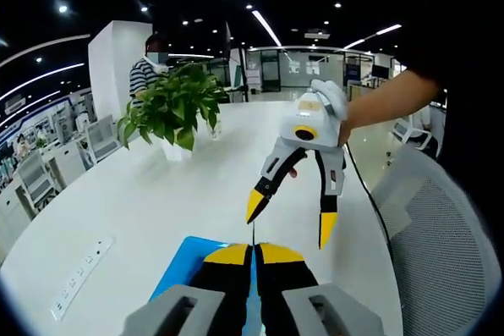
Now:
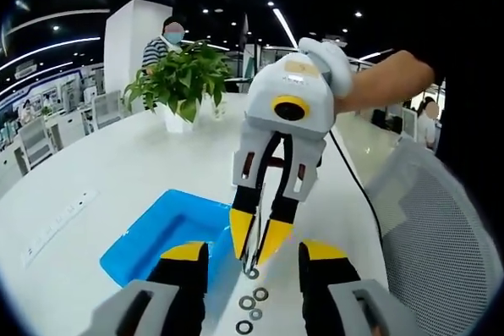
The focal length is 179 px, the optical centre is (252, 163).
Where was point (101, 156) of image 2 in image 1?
[107, 196]
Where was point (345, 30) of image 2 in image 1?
[326, 22]
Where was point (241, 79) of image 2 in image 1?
[231, 89]
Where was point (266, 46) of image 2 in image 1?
[250, 48]
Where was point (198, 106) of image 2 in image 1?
[195, 133]
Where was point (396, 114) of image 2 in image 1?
hidden
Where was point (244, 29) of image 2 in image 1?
[227, 37]
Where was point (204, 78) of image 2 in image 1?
[196, 103]
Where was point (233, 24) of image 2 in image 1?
[215, 31]
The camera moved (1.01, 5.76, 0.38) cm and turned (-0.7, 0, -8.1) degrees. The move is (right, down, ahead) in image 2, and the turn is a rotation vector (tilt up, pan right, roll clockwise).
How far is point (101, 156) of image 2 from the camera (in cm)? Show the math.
Same point in image 1: (107, 196)
Lens distortion: too large to triangulate
Depth by eye ≈ 44.4 cm
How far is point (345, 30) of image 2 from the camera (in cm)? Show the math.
Same point in image 1: (326, 22)
Lens distortion: too large to triangulate
Depth by eye ≈ 347.5 cm
